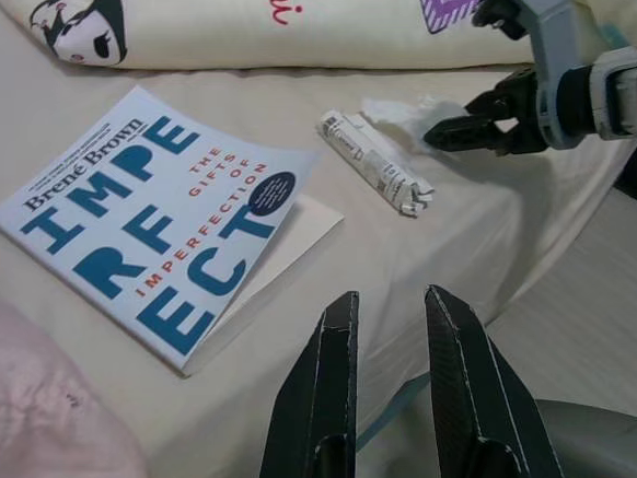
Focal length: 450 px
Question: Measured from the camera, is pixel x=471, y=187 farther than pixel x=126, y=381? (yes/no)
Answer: yes

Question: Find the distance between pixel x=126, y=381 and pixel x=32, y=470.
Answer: 6.1 cm

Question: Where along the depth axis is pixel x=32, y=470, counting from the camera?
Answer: 16.2 cm

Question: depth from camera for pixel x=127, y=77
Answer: 46.2 cm

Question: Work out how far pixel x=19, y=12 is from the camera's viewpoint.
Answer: 49.0 cm

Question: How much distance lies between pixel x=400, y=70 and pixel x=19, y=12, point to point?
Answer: 41.5 cm

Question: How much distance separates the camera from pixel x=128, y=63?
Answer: 45.3 cm

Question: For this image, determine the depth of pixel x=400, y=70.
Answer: 51.6 cm

